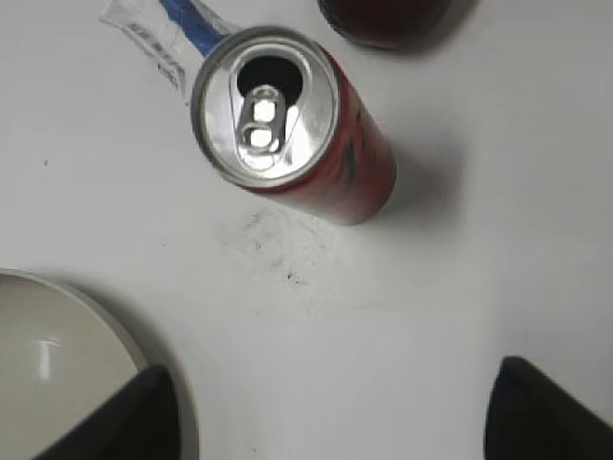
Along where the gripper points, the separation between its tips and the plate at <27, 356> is 24.0 centimetres.
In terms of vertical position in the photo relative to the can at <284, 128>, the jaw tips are further down.
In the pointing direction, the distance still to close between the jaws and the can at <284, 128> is 11.3 centimetres.
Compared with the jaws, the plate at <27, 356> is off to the left.
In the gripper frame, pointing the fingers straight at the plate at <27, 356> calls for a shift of 18.5 centimetres to the left and 12.8 centimetres down.
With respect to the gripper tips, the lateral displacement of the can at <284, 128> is 1.4 centimetres to the left.
